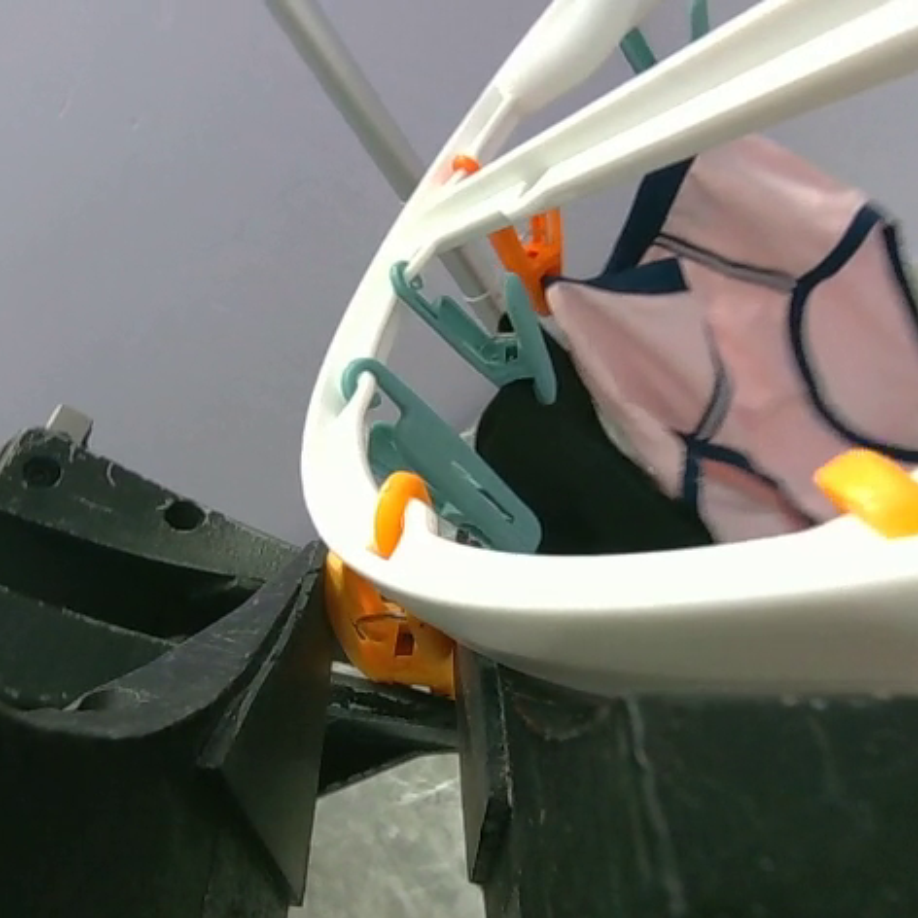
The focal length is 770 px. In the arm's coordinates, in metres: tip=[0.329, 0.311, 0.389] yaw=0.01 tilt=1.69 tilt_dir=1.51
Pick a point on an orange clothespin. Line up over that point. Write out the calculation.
Orange clothespin: at (389, 642)
Going straight down, the gripper lands at: (392, 557)
Gap right in the picture ≈ -0.004 m
Gap up in the picture ≈ -0.014 m
Picture right, in the arm's axes = (cos(yaw), sin(yaw)) = (cos(0.01), sin(0.01)) = (1.000, 0.010)
Picture up, in the arm's axes = (-sin(yaw), cos(yaw)) = (-0.010, 1.000)
Move = gap right × picture right + gap up × picture up = -0.004 × (1.000, 0.010) + (-0.014) × (-0.010, 1.000) = (-0.004, -0.014) m
Goal = tip + move = (0.329, 0.311) + (-0.004, -0.014) = (0.325, 0.297) m
Length of the move = √((-0.004)² + (-0.014)²) = 0.015 m
Already lined up (within 0.02 m)? 0.015 < 0.02, so yes
